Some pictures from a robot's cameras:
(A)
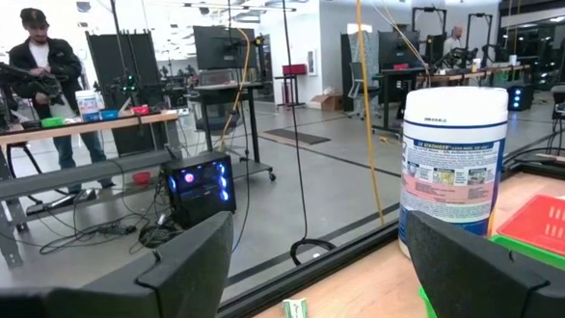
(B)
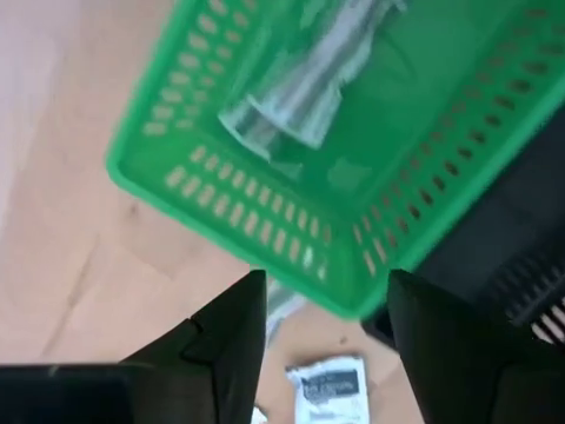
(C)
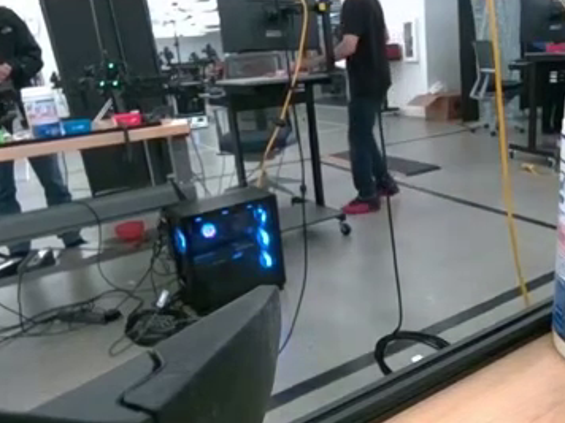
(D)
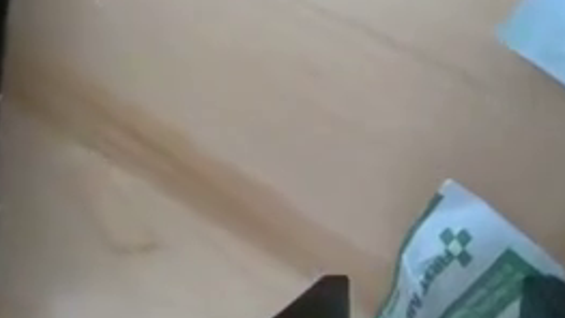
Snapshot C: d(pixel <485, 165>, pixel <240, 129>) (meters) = 1.8
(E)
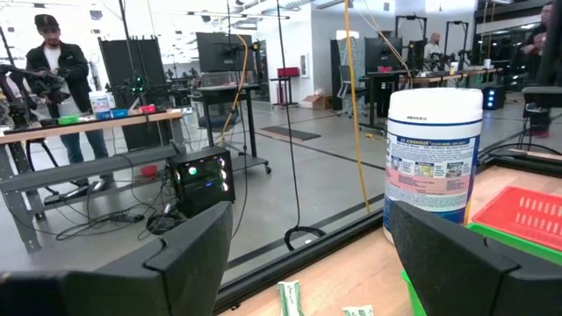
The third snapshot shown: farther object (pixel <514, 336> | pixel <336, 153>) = pixel <336, 153>
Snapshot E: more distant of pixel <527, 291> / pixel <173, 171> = pixel <173, 171>
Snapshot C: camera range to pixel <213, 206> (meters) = 2.0
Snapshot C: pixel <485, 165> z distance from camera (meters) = 3.4
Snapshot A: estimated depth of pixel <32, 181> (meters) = 1.5
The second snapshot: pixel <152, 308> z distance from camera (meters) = 0.2
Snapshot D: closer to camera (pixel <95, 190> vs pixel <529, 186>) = pixel <529, 186>
